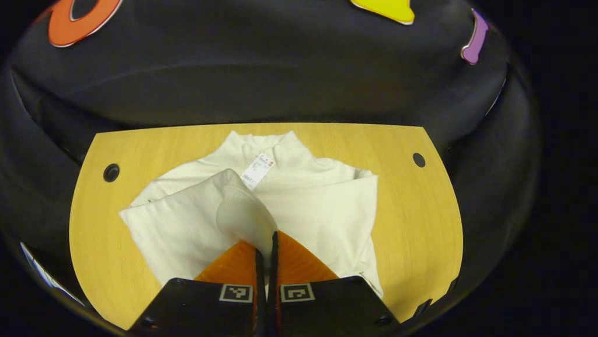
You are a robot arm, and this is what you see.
Can you tell if pixel x=409, y=194 is closer to the camera than pixel x=345, y=248?
no
Where along the depth axis is pixel x=289, y=86, counting from the camera?
about 33.1 centimeters
Estimate depth: pixel x=206, y=129.
about 39.3 centimeters
